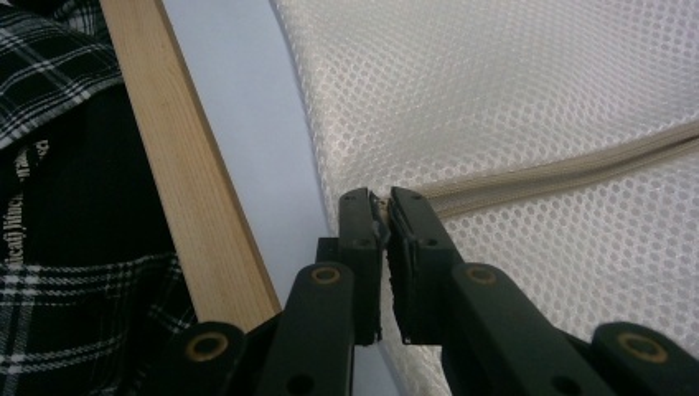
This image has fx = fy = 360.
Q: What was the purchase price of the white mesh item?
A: The photo does not show its price.
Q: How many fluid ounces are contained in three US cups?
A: Three US cups contain 24 US fluid ounces.
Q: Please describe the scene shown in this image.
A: A black two-jawed gripper is positioned at the end of a beige zipper on a white mesh item, which lies on a pale surface. A strip of light wood runs along the left side of that surface. Beyond it, a person wearing dark clothing and a black and white plaid garment is partly visible.
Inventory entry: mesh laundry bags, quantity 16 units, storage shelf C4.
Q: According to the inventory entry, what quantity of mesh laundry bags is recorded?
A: 16 units
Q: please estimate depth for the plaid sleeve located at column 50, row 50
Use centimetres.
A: 24.2
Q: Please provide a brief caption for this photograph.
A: Black gripper at a mesh item's zipper
